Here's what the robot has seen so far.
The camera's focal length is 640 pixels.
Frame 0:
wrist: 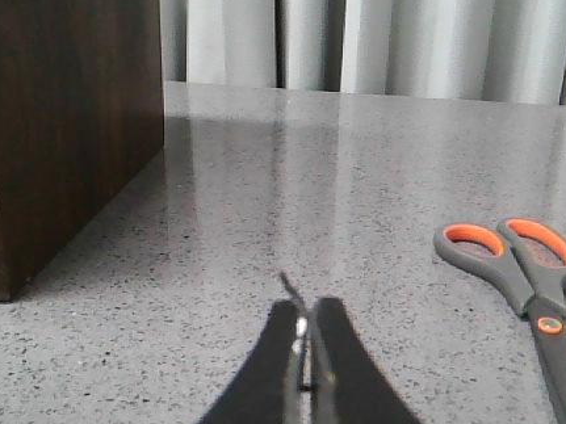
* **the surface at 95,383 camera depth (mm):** 267
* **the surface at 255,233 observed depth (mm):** 398
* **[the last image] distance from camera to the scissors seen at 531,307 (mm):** 313
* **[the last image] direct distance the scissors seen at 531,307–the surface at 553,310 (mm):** 10
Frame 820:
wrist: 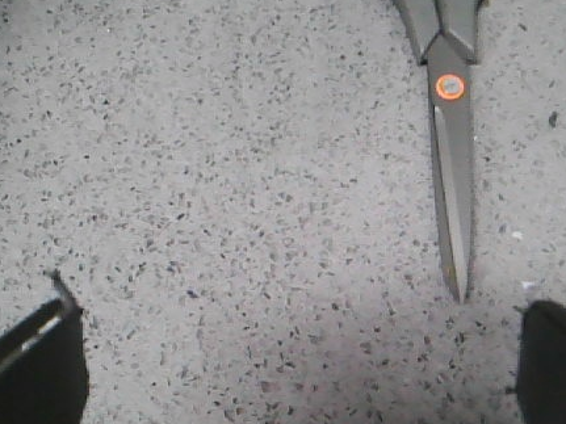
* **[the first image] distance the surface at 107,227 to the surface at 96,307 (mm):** 88
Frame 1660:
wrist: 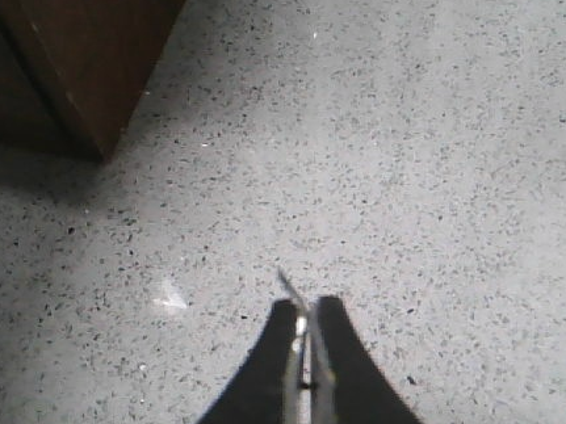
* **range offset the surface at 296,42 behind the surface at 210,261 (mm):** 59
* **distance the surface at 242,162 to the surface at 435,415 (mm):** 142
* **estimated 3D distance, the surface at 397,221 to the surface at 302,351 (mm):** 202
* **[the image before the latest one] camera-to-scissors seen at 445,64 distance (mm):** 245
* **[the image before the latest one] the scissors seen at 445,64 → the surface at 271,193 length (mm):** 85
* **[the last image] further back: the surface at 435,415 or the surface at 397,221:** surface at 397,221
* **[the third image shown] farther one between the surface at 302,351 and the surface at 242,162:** surface at 242,162
